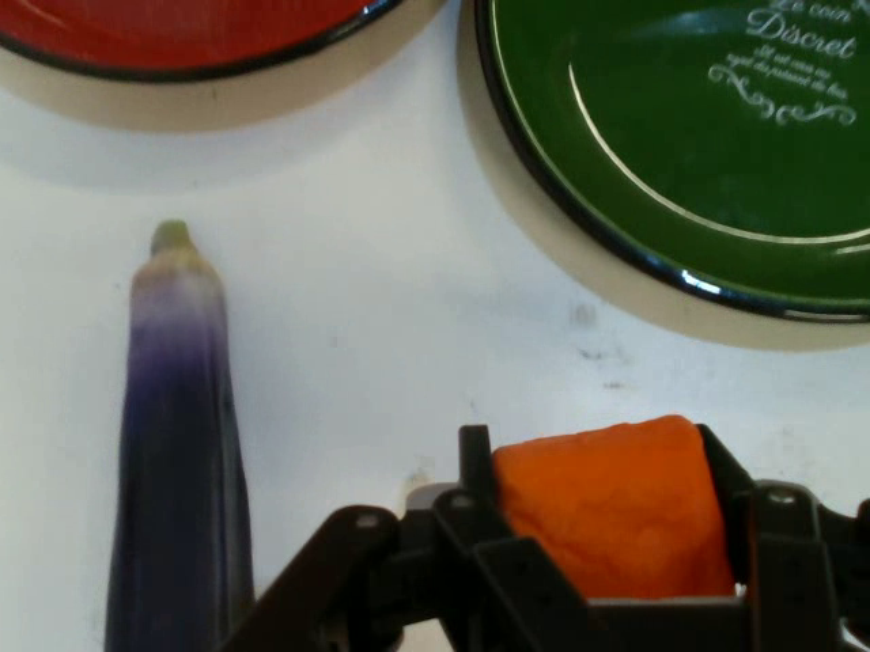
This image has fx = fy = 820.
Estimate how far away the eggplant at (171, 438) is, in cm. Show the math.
Physical size ≈ 3.8 cm
Edge pixels: (121, 435), (239, 444)
Apparent size = √((239 − 121)² + (444 − 435)²) = 118 px
Depth = focal length × physical size ÷ apparent size = 820 × 3.8 ÷ 118 = 26.4 cm
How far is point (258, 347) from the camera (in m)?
0.294
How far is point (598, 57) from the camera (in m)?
0.305
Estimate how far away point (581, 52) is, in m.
0.305
